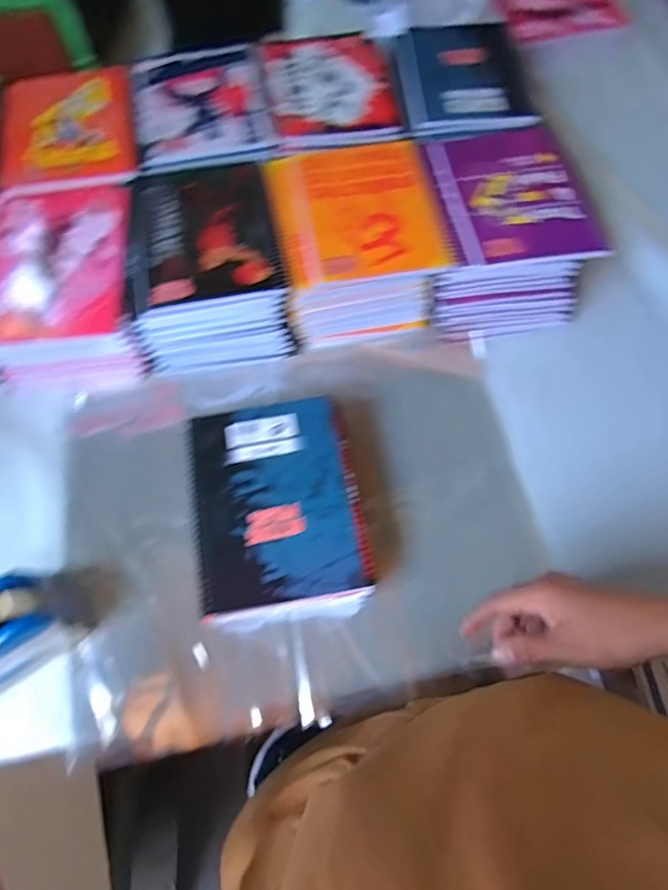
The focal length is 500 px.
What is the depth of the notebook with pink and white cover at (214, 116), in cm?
63.4
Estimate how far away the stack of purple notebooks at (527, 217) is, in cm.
61.1
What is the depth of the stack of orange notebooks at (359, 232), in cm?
60.3
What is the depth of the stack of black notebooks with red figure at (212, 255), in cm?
58.9
